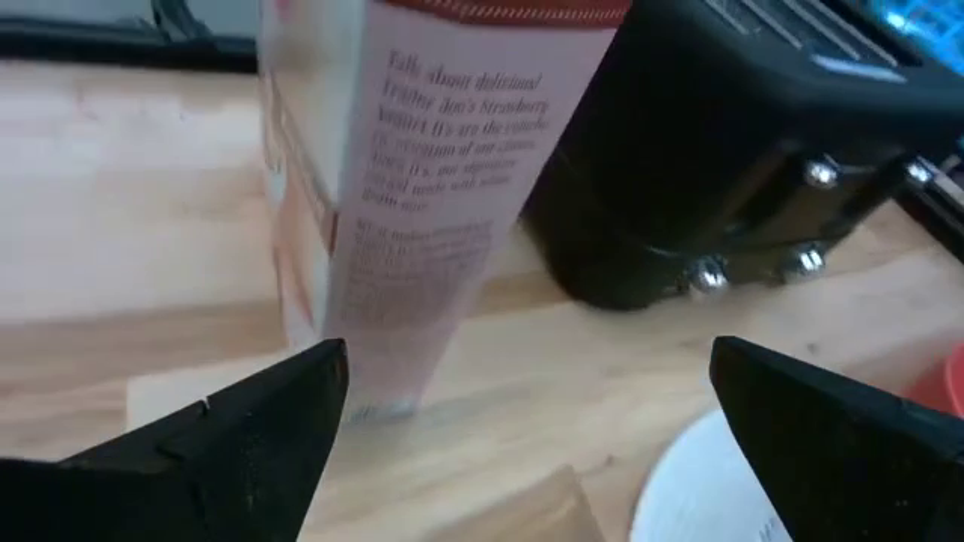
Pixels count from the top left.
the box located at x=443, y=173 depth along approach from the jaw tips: 1.9 cm
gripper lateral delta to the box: left: 2.0 cm
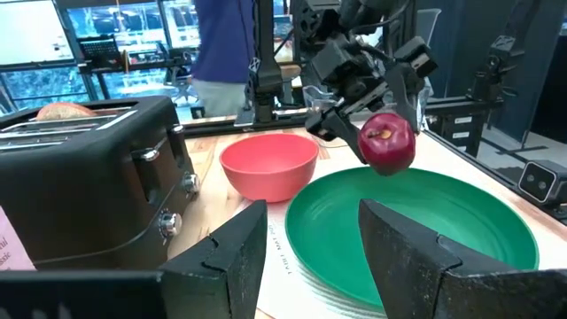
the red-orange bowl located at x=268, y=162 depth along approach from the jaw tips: 38.7 cm
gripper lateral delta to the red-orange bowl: left: 4.3 cm
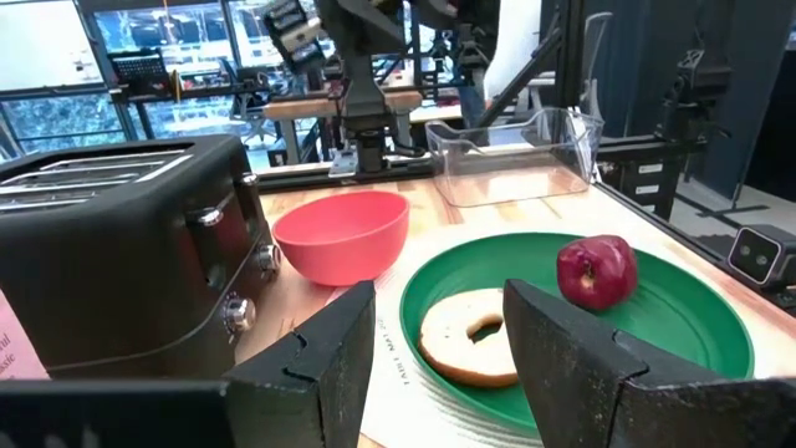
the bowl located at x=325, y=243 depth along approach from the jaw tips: 26.2 cm
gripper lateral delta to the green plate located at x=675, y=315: right: 22.2 cm
